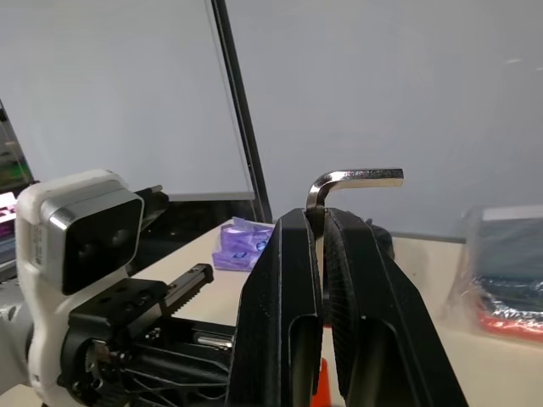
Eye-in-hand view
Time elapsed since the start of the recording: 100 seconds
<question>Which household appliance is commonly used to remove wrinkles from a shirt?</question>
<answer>A clothes iron</answer>
<question>i need the depth for the spot at x=216, y=42
In meters, please. Digits only.</question>
<answer>0.849</answer>
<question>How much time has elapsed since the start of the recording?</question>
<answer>100 seconds</answer>
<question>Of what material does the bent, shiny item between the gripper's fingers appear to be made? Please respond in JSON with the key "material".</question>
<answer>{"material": "metal"}</answer>
<question>Of the spot at x=47, y=346 and the loose hex key near x=356, y=176, which has the smaller depth?</question>
<answer>loose hex key near x=356, y=176</answer>
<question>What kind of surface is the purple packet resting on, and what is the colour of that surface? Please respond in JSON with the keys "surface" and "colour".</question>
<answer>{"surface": "tabletop", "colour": "cream"}</answer>
<question>Find how much deeper the spot at x=461, y=302 is than the spot at x=121, y=305 in this image. In meters, please. Digits only.</question>
<answer>0.284</answer>
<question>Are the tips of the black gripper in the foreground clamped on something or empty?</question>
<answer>The tips of the gripper are clamped on an L-shaped tool.</answer>
<question>What depth would a depth sensor at the camera report for the spot at x=115, y=227 (meters)? Digits only.</question>
<answer>0.146</answer>
